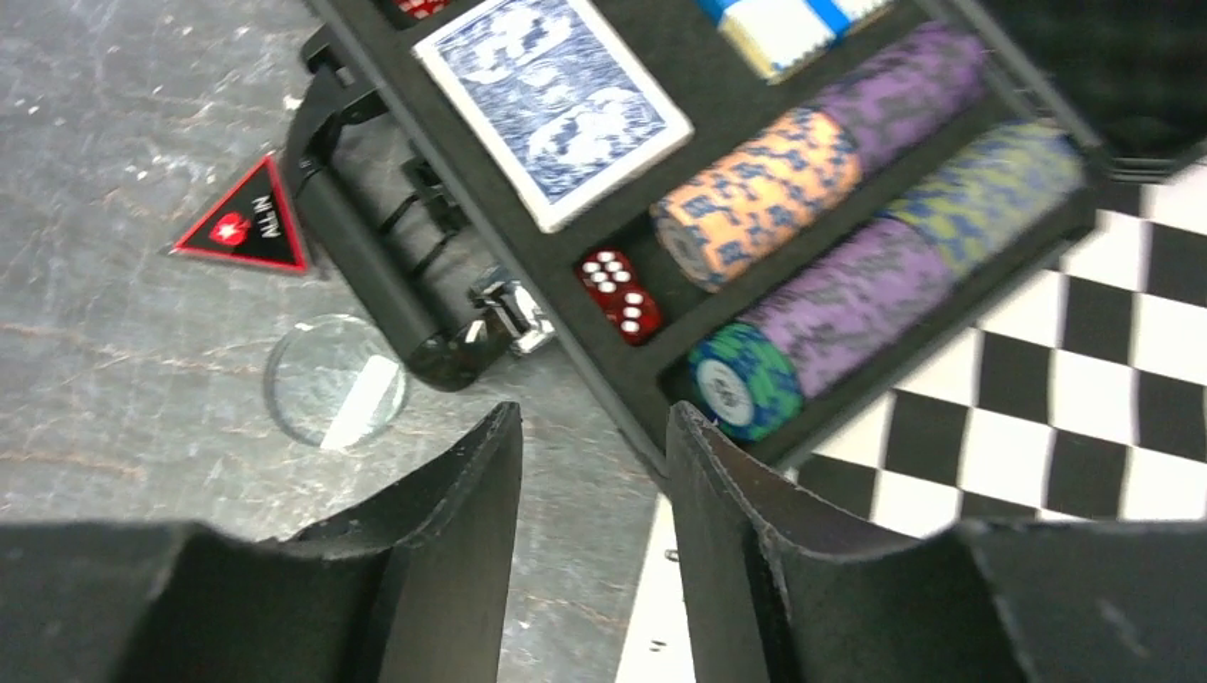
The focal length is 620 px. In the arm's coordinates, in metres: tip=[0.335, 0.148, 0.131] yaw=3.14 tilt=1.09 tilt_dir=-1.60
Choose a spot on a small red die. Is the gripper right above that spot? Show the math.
Small red die: pixel (635, 313)
Where the gripper would land: (584, 436)
Offset right in the picture ≈ 0.018 m
Offset up in the picture ≈ 0.043 m
Picture right, in the arm's axes = (cos(yaw), sin(yaw)) = (cos(3.14), sin(3.14)) = (-1.000, 0.002)
Picture up, in the arm's axes = (-sin(yaw), cos(yaw)) = (-0.002, -1.000)
Move = offset right × picture right + offset up × picture up = 0.018 × (-1.000, 0.002) + 0.043 × (-0.002, -1.000) = (-0.018, -0.043) m
Goal = tip + move = (0.335, 0.148) + (-0.018, -0.043) = (0.317, 0.105) m
Length of the move = √((-0.018)² + (-0.043)²) = 0.047 m
Lined up (within 0.02 m)? 0.047 ≥ 0.02, so no
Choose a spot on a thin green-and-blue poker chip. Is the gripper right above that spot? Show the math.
Thin green-and-blue poker chip: pixel (743, 376)
Where the gripper would land: (584, 436)
Offset right in the picture ≈ 0.054 m
Offset up in the picture ≈ 0.017 m
Picture right, in the arm's axes = (cos(yaw), sin(yaw)) = (cos(3.14), sin(3.14)) = (-1.000, 0.002)
Picture up, in the arm's axes = (-sin(yaw), cos(yaw)) = (-0.002, -1.000)
Move = offset right × picture right + offset up × picture up = 0.054 × (-1.000, 0.002) + 0.017 × (-0.002, -1.000) = (-0.054, -0.017) m
Goal = tip + move = (0.335, 0.148) + (-0.054, -0.017) = (0.281, 0.131) m
Length of the move = √((-0.054)² + (-0.017)²) = 0.057 m
Lined up (within 0.02 m)? 0.057 ≥ 0.02, so no
